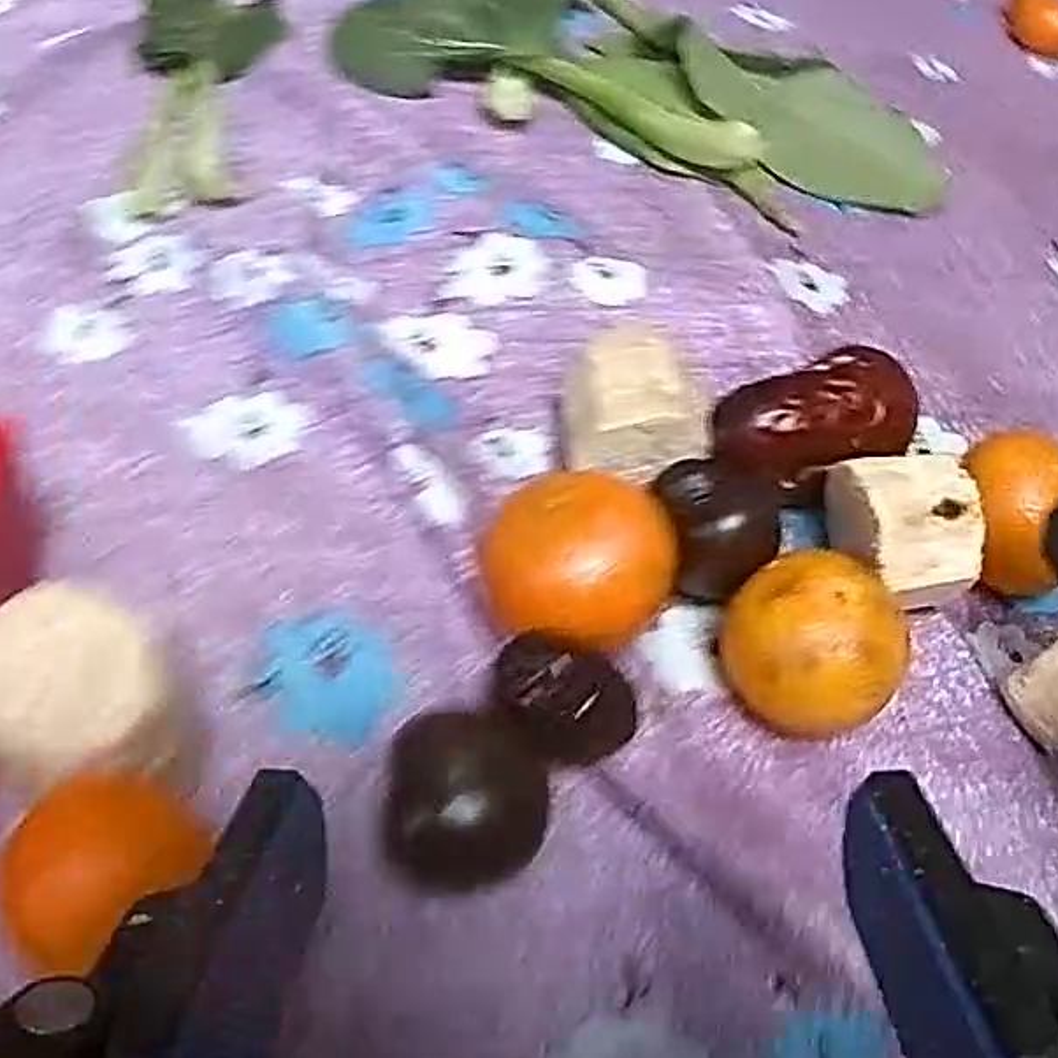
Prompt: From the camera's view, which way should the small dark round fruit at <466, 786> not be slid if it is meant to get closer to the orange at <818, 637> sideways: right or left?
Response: Left.

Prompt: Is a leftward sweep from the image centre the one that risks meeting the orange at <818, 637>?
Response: No.

